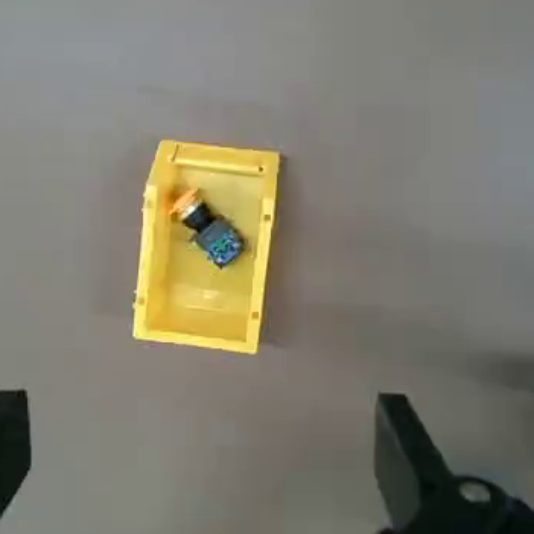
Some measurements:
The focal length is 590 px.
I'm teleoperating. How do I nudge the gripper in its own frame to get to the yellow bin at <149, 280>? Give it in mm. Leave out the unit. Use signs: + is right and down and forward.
(-77, 61, 375)

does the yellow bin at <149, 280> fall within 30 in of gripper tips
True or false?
true

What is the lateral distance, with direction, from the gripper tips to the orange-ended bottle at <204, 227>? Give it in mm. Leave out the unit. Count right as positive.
-30

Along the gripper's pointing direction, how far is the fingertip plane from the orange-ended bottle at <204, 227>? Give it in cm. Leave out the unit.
42

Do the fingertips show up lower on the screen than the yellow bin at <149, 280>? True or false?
true

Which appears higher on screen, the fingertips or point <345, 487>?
the fingertips

